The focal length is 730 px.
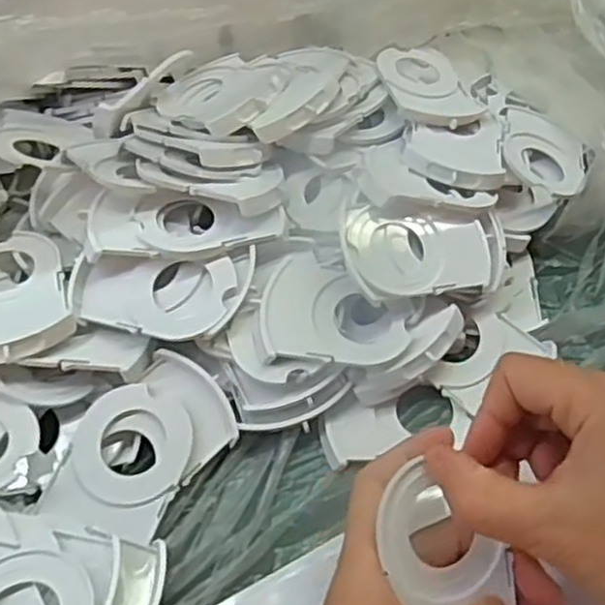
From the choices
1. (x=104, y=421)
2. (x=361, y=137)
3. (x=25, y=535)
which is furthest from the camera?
(x=361, y=137)

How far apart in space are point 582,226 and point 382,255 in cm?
13.2

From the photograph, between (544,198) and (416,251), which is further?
(544,198)

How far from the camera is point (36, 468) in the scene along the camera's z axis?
391mm

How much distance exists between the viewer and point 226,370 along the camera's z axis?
15.20 inches

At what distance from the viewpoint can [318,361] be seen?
364 mm

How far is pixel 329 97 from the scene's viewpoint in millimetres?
407

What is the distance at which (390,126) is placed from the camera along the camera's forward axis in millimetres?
427

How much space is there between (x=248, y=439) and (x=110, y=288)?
10.4cm

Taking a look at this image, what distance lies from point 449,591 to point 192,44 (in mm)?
369

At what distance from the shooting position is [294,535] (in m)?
0.358

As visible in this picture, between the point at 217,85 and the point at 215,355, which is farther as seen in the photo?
the point at 217,85

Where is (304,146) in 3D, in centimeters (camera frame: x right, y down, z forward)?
(0.2, -9.1, 41.8)

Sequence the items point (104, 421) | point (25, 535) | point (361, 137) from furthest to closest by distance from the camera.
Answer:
point (361, 137) → point (104, 421) → point (25, 535)

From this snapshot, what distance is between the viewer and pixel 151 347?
385 millimetres

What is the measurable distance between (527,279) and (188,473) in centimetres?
21.2

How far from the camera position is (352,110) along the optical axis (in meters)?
0.421

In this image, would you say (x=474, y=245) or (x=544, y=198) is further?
(x=544, y=198)

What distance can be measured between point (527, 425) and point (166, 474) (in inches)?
6.75

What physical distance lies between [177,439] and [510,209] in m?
0.226

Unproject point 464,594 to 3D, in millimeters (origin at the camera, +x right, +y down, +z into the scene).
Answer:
(63, 109, 289)

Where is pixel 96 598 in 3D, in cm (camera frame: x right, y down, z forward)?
(-7.9, 11.5, 32.1)

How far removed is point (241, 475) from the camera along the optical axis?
1.237ft
